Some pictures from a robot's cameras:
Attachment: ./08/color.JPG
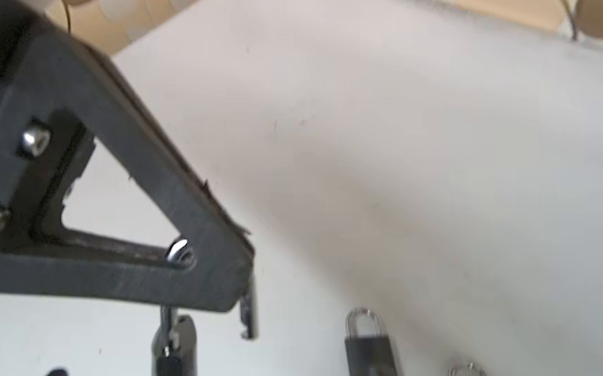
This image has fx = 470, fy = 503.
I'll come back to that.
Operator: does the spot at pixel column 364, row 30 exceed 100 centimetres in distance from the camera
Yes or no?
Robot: no
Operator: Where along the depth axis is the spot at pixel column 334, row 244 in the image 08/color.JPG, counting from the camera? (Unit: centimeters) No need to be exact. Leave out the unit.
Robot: 43
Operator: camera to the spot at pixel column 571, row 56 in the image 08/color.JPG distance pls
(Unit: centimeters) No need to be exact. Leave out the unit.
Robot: 56
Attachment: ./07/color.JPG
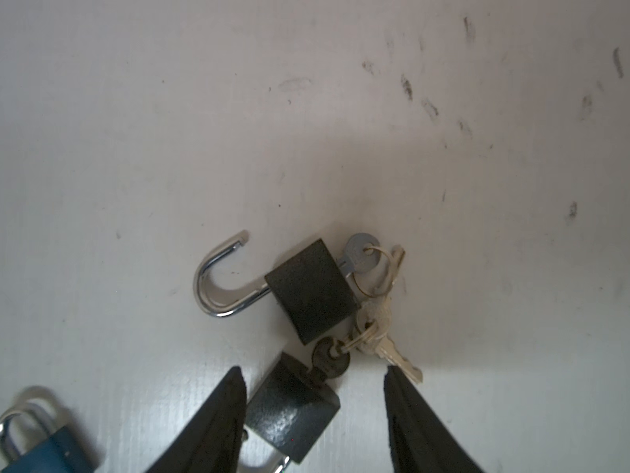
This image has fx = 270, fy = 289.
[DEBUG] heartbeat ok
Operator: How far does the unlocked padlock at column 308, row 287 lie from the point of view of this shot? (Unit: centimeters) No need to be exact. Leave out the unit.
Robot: 11
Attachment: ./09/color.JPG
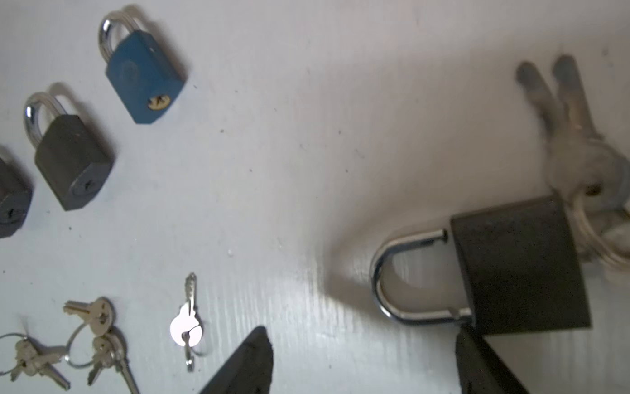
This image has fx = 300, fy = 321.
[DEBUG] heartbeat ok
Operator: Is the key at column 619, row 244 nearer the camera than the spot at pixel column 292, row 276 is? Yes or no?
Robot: yes
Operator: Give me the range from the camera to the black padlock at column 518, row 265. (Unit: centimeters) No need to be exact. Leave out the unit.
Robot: 8
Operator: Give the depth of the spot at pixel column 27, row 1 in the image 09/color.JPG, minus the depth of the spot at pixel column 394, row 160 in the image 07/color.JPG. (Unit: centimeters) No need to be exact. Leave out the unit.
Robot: 5
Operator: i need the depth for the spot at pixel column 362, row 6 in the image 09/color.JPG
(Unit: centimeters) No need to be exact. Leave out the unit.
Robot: 9
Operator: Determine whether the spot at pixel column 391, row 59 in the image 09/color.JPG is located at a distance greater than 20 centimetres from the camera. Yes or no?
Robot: no
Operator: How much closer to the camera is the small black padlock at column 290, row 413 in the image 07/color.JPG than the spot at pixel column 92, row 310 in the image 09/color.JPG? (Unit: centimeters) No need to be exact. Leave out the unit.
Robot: 7
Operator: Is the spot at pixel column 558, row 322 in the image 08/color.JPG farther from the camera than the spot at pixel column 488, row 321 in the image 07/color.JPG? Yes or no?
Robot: yes
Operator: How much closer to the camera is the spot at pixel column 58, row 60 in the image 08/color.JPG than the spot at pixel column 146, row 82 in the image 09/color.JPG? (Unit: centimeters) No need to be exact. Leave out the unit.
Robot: 2
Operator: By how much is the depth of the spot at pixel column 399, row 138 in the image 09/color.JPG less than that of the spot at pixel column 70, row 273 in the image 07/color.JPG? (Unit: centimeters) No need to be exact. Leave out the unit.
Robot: 2
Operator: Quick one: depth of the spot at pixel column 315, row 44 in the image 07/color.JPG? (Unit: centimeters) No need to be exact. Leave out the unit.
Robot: 12
